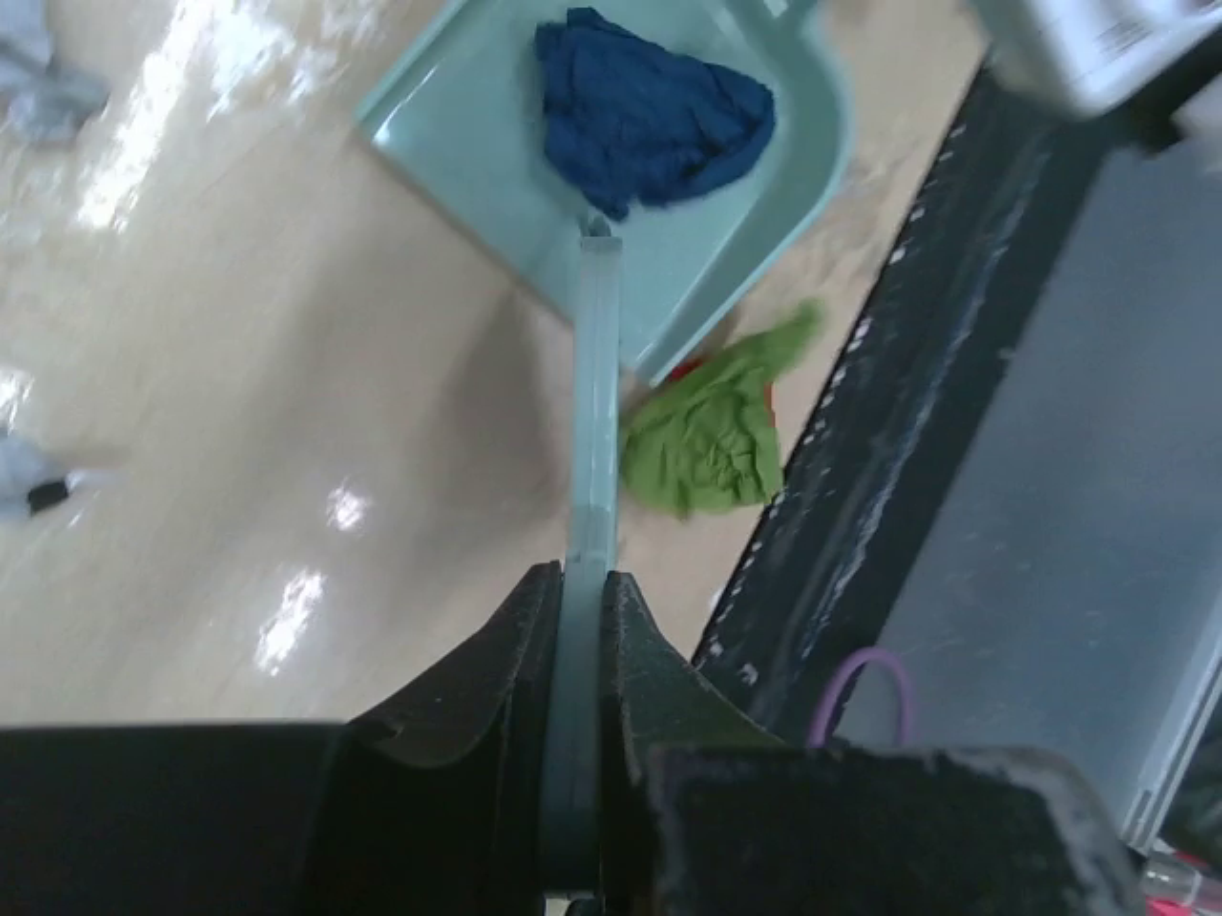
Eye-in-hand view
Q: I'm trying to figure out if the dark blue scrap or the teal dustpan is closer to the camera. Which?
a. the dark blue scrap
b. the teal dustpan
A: a
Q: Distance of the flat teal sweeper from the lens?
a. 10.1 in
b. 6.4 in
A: b
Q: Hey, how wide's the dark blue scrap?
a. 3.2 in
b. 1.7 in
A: a
